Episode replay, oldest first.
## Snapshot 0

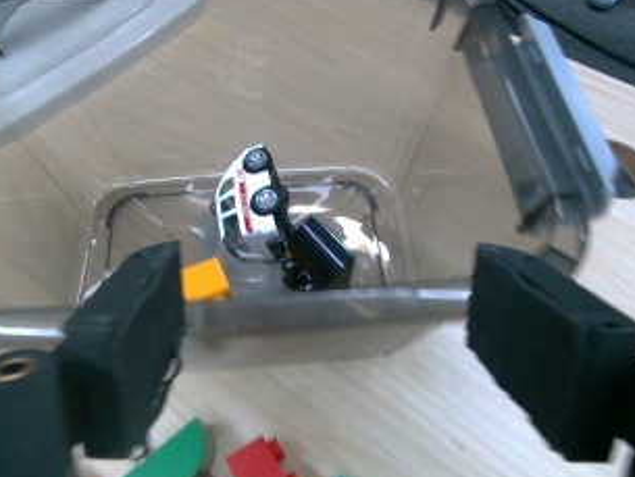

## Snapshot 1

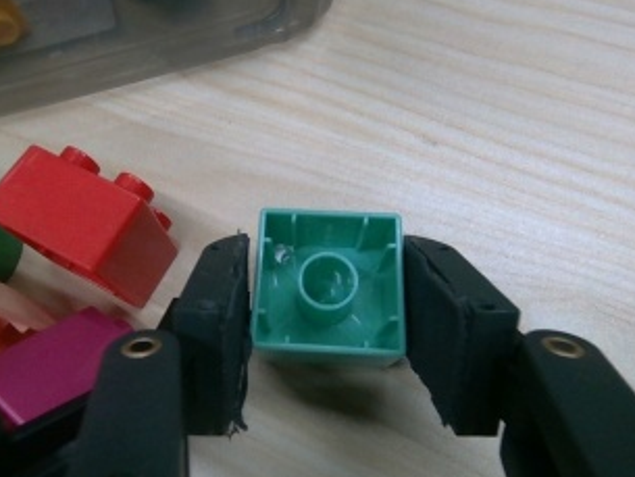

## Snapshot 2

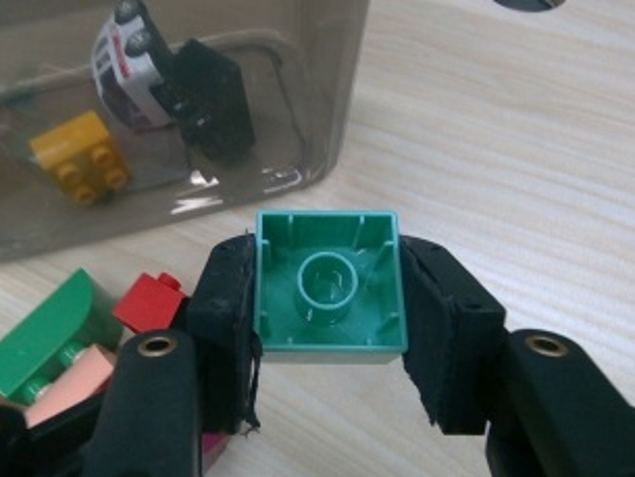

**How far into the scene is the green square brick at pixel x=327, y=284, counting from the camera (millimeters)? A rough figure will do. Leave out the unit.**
112

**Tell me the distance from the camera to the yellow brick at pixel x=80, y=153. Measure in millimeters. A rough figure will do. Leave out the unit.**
152

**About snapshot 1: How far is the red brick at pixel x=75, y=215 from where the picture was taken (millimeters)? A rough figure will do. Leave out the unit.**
93

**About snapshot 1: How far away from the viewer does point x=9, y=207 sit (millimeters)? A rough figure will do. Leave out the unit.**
92

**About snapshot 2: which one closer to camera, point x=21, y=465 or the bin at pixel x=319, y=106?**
point x=21, y=465

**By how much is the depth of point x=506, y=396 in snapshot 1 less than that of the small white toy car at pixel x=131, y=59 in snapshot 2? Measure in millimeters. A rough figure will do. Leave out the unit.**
50

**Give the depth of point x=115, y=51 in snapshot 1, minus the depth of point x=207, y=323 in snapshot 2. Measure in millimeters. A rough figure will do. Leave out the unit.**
66

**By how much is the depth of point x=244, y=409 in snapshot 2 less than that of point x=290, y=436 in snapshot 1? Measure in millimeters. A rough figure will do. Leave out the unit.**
27

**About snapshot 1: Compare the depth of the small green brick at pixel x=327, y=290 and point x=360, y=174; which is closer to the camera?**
small green brick at pixel x=327, y=290

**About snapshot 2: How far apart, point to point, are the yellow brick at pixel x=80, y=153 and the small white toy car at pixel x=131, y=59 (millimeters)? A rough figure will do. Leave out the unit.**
46

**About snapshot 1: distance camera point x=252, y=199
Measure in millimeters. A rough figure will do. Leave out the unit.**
130

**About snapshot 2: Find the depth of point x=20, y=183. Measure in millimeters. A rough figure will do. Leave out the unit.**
157

